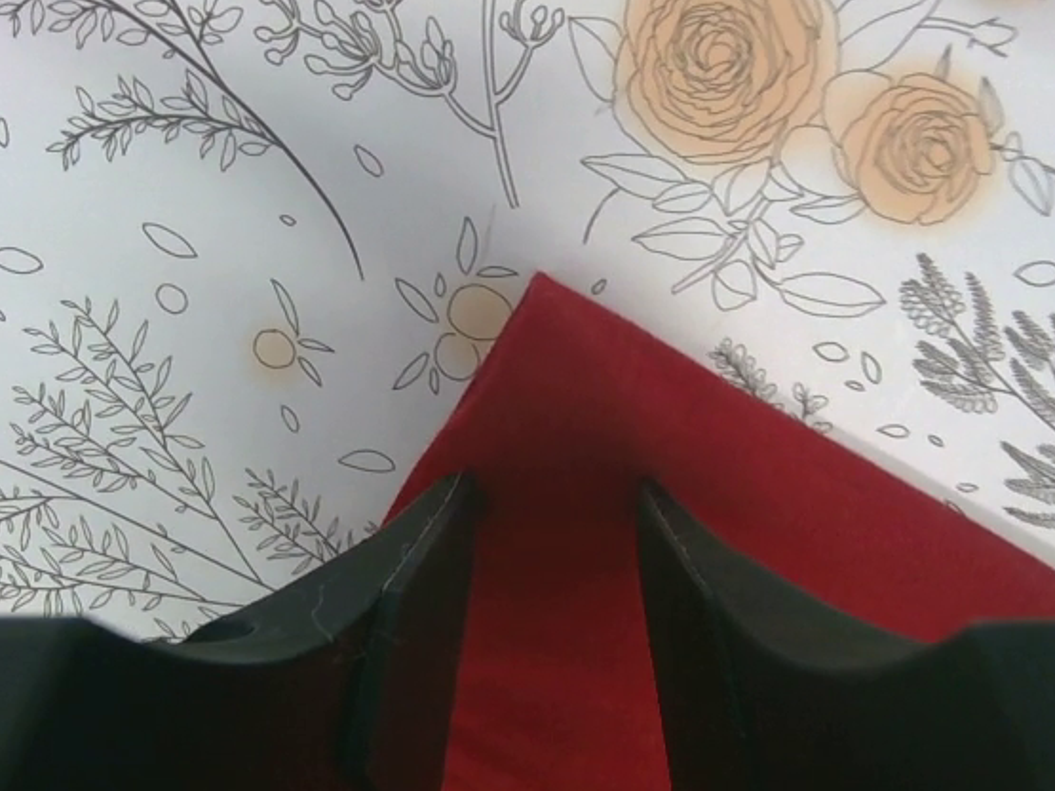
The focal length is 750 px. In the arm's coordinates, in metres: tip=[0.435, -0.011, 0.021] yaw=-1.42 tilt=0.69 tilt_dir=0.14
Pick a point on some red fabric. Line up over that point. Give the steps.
Red fabric: pixel (580, 407)
Spot straight below the gripper: (548, 496)
Offset right in the image ≈ 0.007 m
Offset up in the image ≈ 0.018 m
Image right, in the arm's axes = (cos(yaw), sin(yaw)) = (cos(-1.42), sin(-1.42)) = (0.150, -0.989)
Image up, in the arm's axes = (-sin(yaw), cos(yaw)) = (0.989, 0.150)
Move = offset right × image right + offset up × image up = 0.007 × (0.150, -0.989) + 0.018 × (0.989, 0.150) = (0.019, -0.004) m
Goal = tip + move = (0.435, -0.011) + (0.019, -0.004) = (0.454, -0.015) m
Length of the move = √(0.019² + (-0.004)²) = 0.019 m
Lined up already (within 0.02 m)? 0.019 < 0.02, so yes
